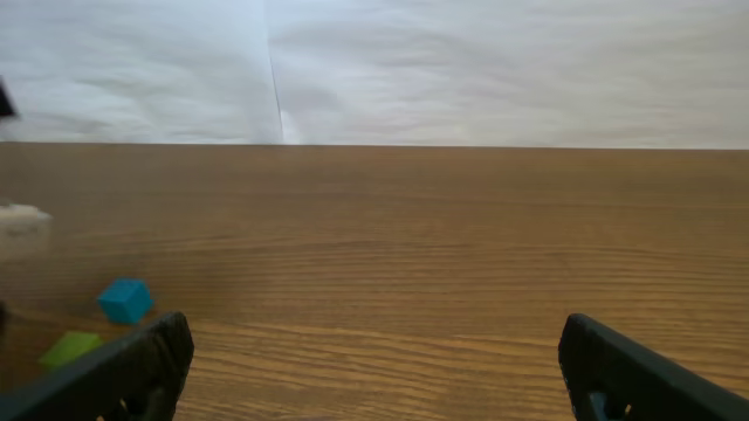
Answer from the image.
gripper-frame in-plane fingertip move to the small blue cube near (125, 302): left 210 mm, down 142 mm
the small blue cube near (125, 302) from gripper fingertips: 305 mm
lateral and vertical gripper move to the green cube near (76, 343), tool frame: left 221 mm, down 143 mm
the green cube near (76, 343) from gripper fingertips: 292 mm
